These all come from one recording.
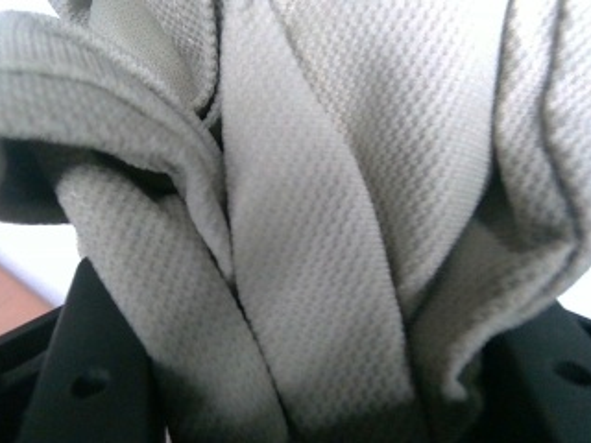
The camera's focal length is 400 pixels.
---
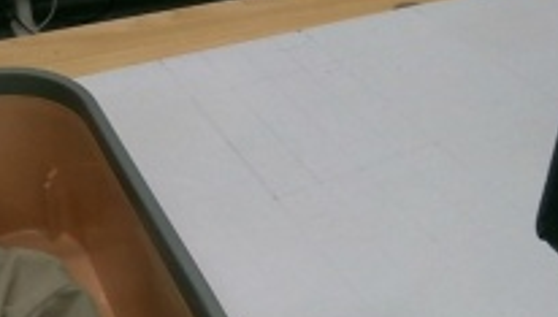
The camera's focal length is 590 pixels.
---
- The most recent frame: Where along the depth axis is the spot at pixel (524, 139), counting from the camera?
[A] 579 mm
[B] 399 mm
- [B] 399 mm
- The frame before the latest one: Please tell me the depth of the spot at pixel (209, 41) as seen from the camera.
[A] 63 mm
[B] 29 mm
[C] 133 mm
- [A] 63 mm
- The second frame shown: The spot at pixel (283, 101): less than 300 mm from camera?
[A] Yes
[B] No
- [B] No
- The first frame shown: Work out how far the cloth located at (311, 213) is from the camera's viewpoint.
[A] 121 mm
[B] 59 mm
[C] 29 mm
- [B] 59 mm
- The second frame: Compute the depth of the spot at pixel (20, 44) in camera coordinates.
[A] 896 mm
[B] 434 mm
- [B] 434 mm
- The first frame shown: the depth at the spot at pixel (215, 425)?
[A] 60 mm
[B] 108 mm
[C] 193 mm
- [A] 60 mm
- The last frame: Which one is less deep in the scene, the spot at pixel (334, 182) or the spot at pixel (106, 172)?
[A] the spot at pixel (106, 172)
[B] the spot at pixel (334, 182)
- [A] the spot at pixel (106, 172)
